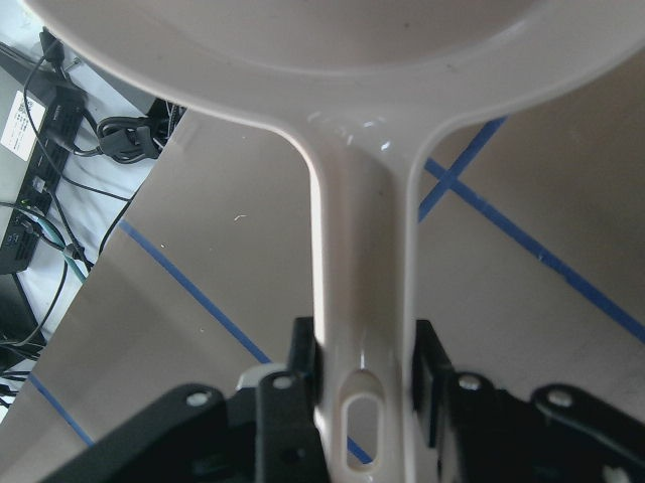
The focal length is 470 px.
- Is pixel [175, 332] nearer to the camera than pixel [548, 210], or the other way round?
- Pixel [548, 210].
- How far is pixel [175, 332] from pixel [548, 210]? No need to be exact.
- 35 cm.
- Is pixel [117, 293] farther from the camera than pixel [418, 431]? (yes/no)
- Yes.
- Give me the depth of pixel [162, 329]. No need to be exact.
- 46 cm.
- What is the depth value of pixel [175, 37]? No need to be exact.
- 15 cm.
